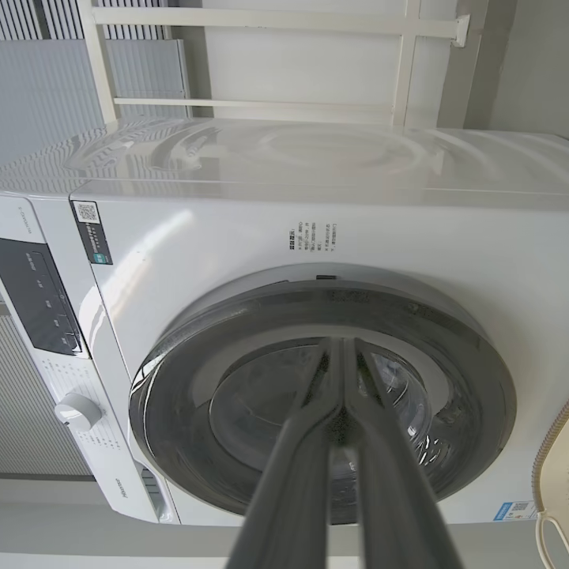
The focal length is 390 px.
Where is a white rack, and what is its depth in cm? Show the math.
Position in the image: (404, 26)
Opposite edges: (91, 62), (412, 62)
Size in the image = 412 - 91 = 321 px
Real size ≈ 81.7 cm
Distance = focal length × real size / size in the image = 390 × 81.7 / 321 = 99.3 cm
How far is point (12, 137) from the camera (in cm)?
107.4
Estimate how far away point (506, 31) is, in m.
0.89
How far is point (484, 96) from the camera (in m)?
0.95
